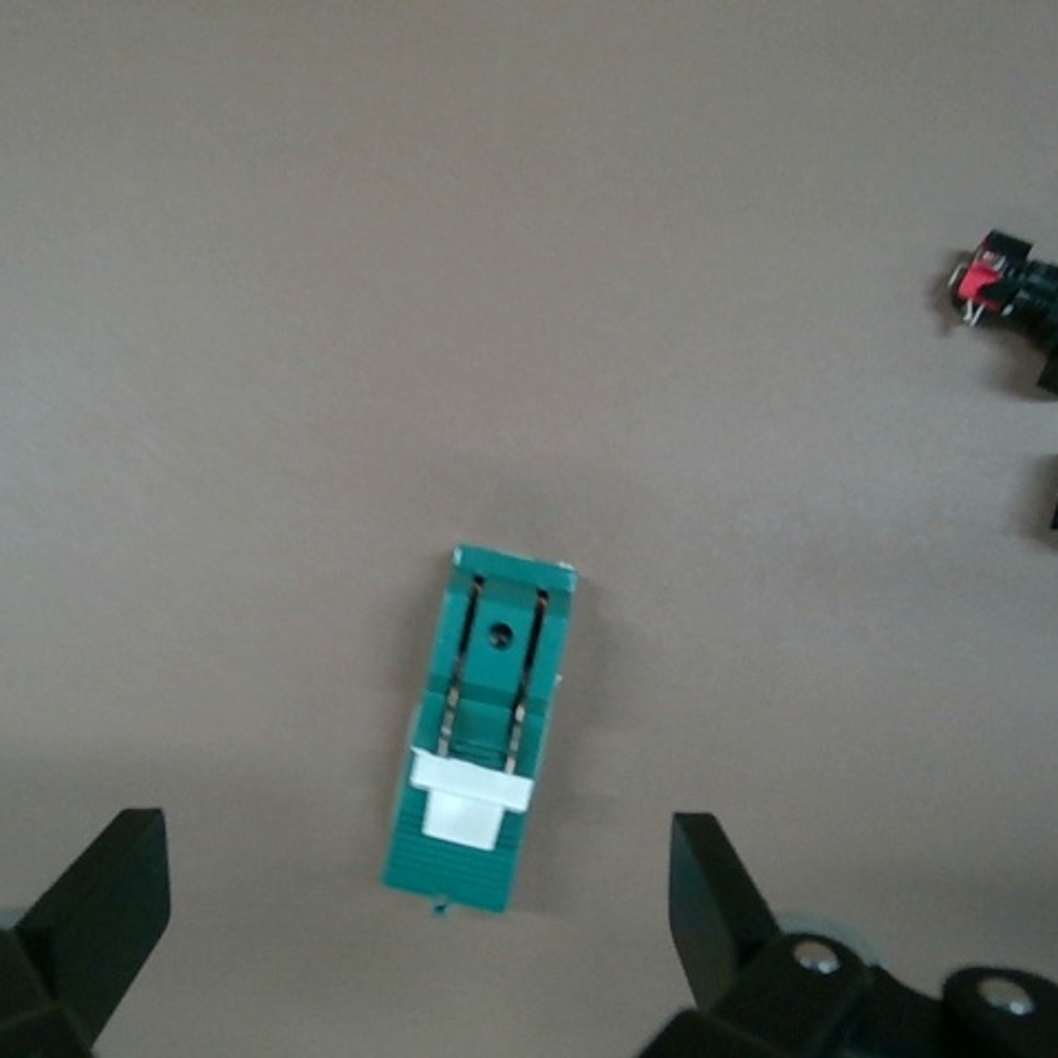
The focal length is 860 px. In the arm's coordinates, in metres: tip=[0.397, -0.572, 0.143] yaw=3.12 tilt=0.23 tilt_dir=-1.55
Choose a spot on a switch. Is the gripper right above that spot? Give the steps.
Switch: at (488, 739)
Spot straight below the gripper: (444, 782)
Gap right in the picture ≈ 0.014 m
Gap up in the picture ≈ 0.013 m
Picture right, in the arm's axes = (cos(yaw), sin(yaw)) = (cos(3.12), sin(3.12)) = (-1.000, 0.022)
Picture up, in the arm's axes = (-sin(yaw), cos(yaw)) = (-0.022, -1.000)
Move = gap right · picture right + gap up · picture up = 0.014 · (-1.000, 0.022) + 0.013 · (-0.022, -1.000) = (-0.014, -0.013) m
Goal = tip + move = (0.397, -0.572) + (-0.014, -0.013) = (0.383, -0.585) m
Distance to move = √((-0.014)² + (-0.013)²) = 0.019 m
Lined up (within 0.02 m)? 0.019 < 0.02, so yes
